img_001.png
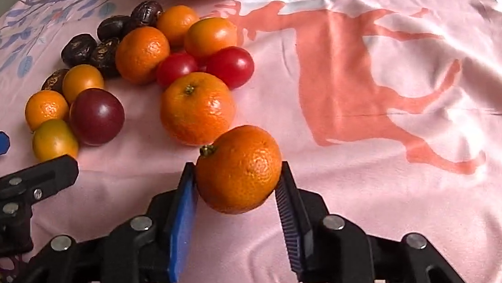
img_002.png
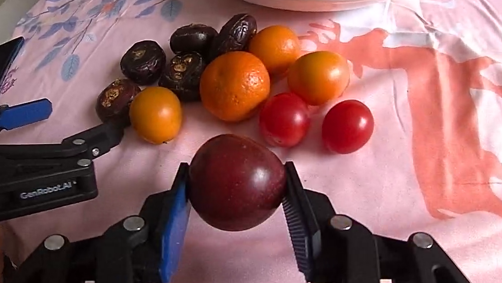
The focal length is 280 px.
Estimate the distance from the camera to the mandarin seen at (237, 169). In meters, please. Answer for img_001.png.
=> about 0.100 m
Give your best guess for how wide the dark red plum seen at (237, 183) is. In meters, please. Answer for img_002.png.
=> about 0.038 m
